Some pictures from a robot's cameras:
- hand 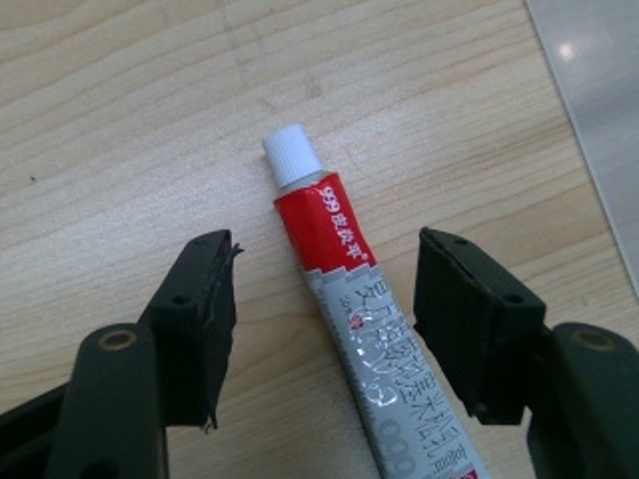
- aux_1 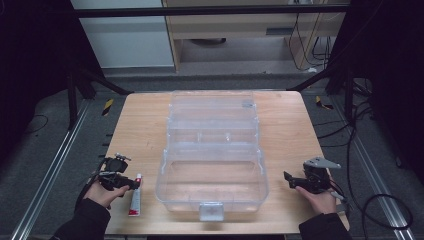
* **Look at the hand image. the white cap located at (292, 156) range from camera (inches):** 5.1
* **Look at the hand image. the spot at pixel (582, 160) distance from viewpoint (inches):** 6.2
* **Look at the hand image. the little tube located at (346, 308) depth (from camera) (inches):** 5.0
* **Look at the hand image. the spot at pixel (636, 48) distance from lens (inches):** 6.3
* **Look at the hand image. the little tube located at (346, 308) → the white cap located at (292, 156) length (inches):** 1.9
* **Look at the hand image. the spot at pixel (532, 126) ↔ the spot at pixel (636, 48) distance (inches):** 1.8
